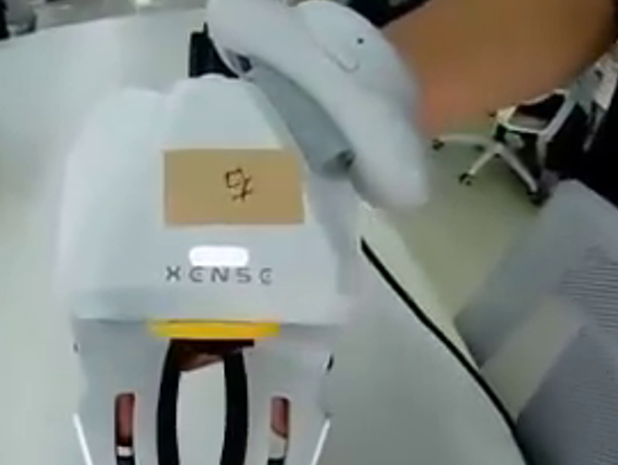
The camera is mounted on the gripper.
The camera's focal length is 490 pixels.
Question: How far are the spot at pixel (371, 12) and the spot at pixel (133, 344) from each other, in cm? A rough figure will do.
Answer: 526 centimeters.

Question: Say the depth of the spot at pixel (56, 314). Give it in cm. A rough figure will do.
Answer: 35 centimeters.

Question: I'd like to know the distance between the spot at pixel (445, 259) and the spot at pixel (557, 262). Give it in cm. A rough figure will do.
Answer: 136 centimeters.

